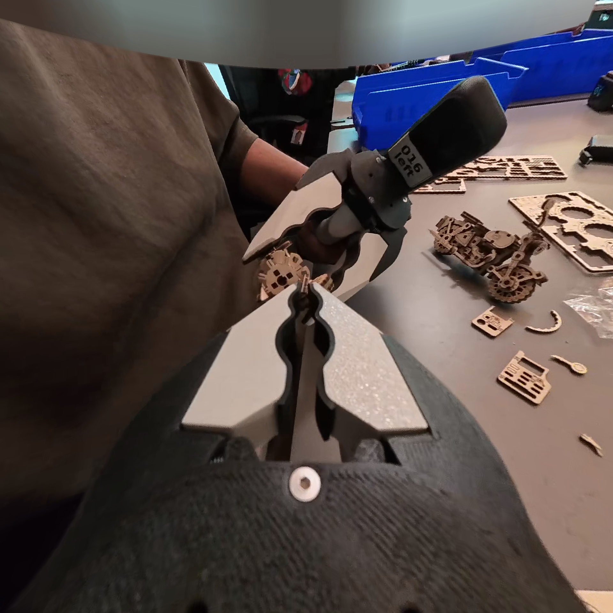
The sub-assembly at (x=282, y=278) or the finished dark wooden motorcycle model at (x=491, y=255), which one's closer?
the sub-assembly
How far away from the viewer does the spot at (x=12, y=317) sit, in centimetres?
10.8 cm
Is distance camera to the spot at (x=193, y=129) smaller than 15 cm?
no
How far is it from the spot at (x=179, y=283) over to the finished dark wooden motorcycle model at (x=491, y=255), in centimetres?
28.6 cm
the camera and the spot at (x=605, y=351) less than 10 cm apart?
no
